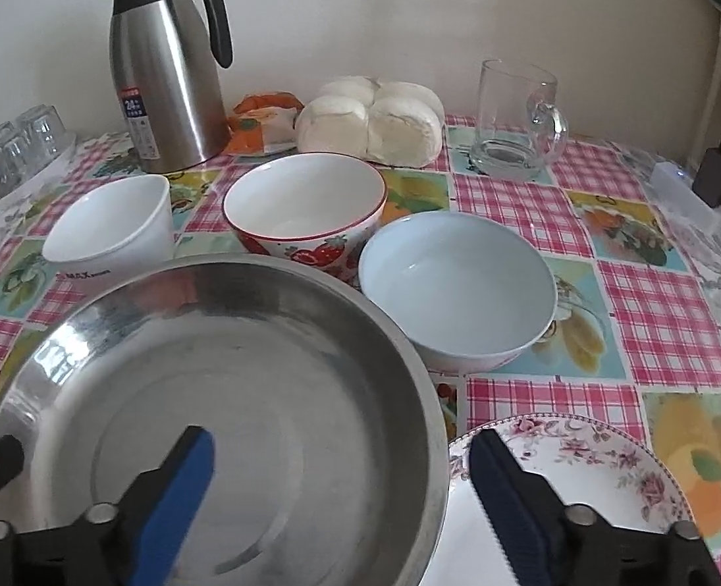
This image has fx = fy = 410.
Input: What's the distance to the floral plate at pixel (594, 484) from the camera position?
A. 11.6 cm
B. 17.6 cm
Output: B
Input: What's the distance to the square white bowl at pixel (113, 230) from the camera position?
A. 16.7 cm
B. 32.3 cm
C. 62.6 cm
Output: B
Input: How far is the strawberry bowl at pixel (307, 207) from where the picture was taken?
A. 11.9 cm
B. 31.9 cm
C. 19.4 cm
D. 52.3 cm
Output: B
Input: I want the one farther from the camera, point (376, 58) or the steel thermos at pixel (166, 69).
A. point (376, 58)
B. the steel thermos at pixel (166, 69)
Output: A
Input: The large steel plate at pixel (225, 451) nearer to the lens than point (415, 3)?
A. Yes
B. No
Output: A
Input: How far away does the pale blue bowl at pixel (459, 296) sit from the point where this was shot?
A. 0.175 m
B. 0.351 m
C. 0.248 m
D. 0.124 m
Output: C
